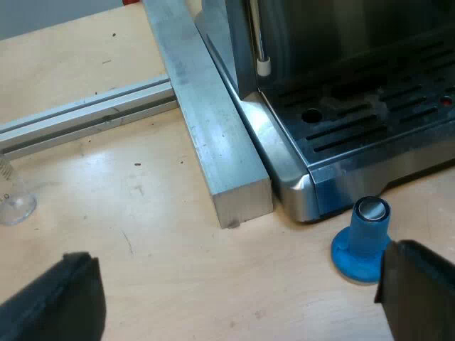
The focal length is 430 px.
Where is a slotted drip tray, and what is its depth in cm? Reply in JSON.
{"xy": [370, 121], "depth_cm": 37.4}
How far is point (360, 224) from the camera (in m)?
0.303
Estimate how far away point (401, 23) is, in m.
0.424
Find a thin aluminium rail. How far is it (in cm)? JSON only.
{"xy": [85, 114], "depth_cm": 48.1}
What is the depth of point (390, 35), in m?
0.430
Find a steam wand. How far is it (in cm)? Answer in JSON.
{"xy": [260, 42], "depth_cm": 38.1}
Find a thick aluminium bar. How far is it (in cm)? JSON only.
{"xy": [213, 128], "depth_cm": 40.3}
